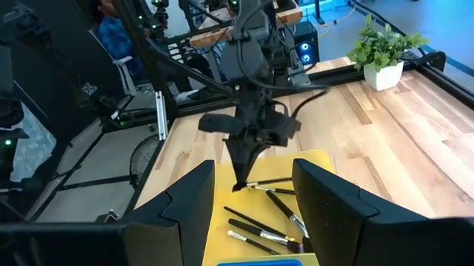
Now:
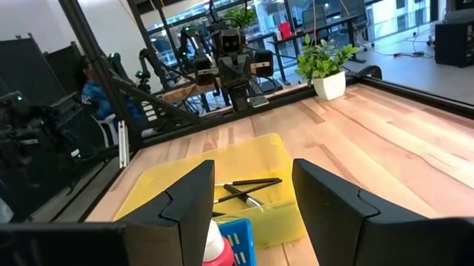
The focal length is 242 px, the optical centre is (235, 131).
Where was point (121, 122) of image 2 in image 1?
[158, 92]
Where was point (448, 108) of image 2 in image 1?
out of view
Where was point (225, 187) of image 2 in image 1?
[267, 193]
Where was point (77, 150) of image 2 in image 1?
[116, 113]
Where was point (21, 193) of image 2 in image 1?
[59, 122]
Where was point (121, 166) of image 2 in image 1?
[161, 139]
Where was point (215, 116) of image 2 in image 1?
hidden
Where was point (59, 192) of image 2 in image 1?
[91, 122]
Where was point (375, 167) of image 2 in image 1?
[422, 202]
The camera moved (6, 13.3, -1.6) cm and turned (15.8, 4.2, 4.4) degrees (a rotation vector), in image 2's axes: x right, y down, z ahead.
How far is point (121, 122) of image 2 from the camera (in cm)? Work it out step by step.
In image 1: (158, 92)
Lens distortion: small
With the camera's turn undone = (158, 92) rotated by (-15.8, -4.2, -4.4) degrees = (138, 166)
Shift in y = 166 − 122 = 44 px
Pixels from centre = 166 − 131 = 35 px
Depth = (focal length × move down − pixels from centre × move ahead) / shift = (242 × 13.3 − 35 × (-1.6)) / 44 = (3218.6 − (-56)) / 44 = 3274.6 / 44 = 74.4 cm
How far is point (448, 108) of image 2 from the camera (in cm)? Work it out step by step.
In image 1: out of view, so can't triangulate
Depth by eye ≈ 43.7 cm
